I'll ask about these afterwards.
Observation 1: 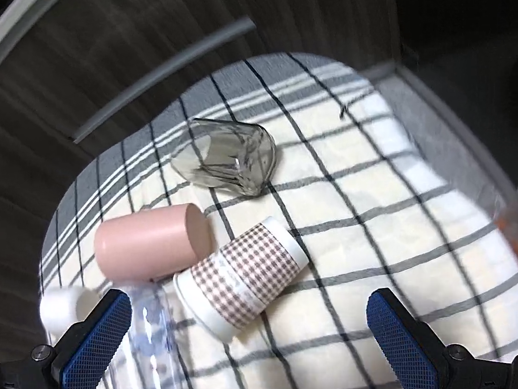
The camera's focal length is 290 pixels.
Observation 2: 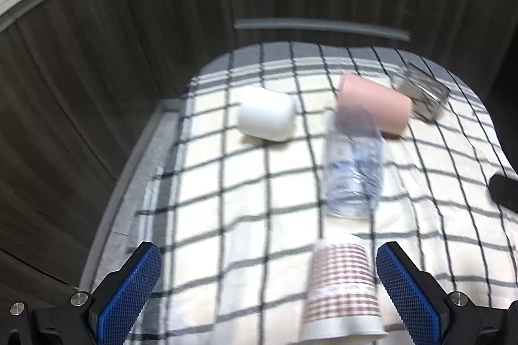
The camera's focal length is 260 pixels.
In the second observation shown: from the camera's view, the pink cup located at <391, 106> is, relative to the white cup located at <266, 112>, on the right.
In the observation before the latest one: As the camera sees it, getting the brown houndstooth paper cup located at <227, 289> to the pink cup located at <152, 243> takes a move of 0.072m left, 0.026m up and 0.049m forward.
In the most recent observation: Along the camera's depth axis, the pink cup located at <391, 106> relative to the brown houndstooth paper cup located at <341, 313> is farther.
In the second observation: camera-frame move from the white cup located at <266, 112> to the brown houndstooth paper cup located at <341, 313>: 0.056m right, 0.176m down and 0.150m back
